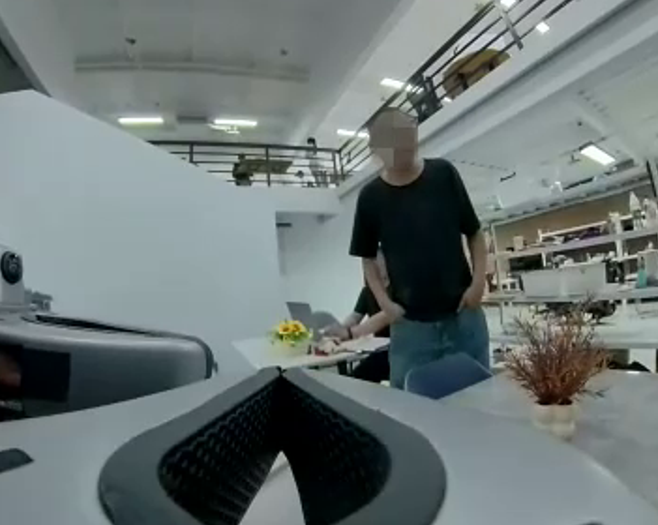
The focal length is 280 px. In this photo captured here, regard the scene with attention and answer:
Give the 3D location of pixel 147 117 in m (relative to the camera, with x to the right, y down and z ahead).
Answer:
(-4.420, -3.580, 5.514)

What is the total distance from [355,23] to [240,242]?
4.321 meters

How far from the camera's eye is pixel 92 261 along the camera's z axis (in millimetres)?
2197

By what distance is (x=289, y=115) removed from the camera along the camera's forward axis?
6.508m

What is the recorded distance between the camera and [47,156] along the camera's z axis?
76.55 inches

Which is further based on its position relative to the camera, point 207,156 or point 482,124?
point 207,156

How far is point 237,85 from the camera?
530.6 centimetres

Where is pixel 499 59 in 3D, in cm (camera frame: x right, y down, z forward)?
(193.7, -211.4, 245.9)

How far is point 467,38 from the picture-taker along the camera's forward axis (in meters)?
2.630

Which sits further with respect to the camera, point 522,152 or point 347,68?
point 347,68

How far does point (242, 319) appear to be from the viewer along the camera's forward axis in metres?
2.970

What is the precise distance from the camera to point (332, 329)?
5.385ft

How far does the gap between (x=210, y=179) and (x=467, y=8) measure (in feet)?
15.271

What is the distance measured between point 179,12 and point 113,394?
600.4 cm

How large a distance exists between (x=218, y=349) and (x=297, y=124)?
5855 mm

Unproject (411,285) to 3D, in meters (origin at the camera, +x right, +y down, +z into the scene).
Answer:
(0.339, 0.098, 1.168)

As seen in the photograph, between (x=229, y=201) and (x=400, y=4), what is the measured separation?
3773 millimetres

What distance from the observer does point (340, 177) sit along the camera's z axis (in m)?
5.260

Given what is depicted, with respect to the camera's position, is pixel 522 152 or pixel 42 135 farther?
pixel 522 152

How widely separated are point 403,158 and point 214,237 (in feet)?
7.792

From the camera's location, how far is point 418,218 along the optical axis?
1.115 m
